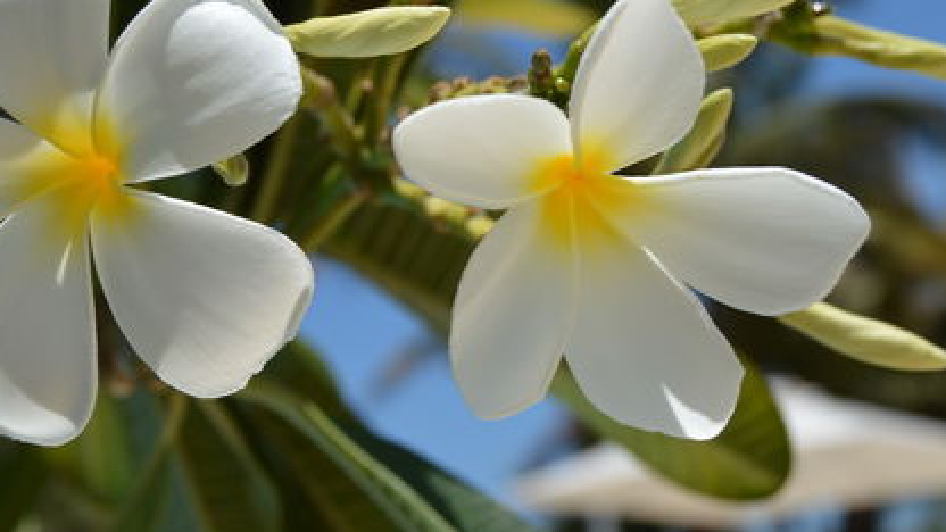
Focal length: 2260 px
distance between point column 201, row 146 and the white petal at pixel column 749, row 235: 3.3 inches
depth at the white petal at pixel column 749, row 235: 13.4 inches
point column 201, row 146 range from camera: 13.0 inches
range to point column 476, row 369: 13.3 inches
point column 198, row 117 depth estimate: 13.0 inches
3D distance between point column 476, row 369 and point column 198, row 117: 2.2 inches
